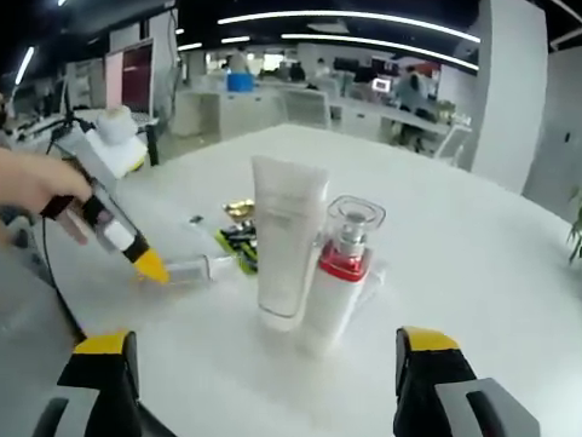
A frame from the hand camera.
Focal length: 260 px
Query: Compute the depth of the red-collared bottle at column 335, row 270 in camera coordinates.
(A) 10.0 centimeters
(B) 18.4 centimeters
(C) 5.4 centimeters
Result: B
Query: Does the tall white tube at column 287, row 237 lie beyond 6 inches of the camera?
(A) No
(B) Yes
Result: B
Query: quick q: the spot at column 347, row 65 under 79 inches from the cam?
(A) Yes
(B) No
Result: B
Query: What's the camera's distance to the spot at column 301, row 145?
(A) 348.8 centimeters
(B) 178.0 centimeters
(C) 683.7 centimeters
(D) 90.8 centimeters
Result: D
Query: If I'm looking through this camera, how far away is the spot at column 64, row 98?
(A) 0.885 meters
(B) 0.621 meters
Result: A
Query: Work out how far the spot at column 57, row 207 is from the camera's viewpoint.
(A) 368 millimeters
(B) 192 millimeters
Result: B
